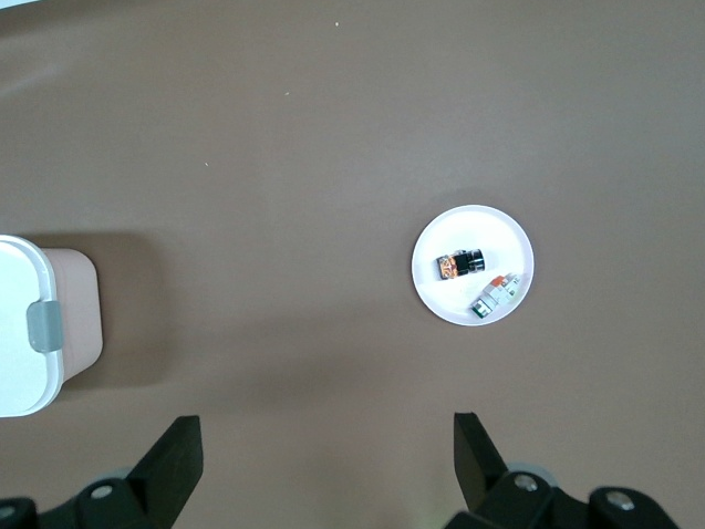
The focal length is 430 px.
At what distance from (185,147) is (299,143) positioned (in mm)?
180

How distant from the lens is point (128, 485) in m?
0.110

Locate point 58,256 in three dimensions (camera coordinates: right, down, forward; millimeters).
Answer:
(-417, -12, 605)

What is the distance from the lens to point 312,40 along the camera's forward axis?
65.0cm

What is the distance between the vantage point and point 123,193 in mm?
681

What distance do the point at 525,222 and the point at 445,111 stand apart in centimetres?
21.0

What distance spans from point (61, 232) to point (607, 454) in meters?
0.950

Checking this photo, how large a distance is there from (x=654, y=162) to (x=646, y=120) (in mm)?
64

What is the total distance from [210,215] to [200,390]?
0.938 ft

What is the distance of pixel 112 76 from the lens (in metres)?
0.668

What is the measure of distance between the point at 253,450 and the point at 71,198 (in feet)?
1.658

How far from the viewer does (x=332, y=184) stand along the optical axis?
2.183 ft

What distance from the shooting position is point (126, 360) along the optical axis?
27.64 inches

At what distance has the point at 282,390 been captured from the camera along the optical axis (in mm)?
694

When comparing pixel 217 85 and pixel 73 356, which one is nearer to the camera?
pixel 73 356

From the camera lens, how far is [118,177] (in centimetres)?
68.0

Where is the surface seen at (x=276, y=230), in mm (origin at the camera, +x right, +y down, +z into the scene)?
(-120, -53, 675)

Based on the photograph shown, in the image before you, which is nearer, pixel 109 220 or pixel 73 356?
pixel 73 356

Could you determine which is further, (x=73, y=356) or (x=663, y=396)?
(x=663, y=396)

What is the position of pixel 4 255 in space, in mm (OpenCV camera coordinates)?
(-437, -12, 536)

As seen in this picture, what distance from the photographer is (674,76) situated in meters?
0.630
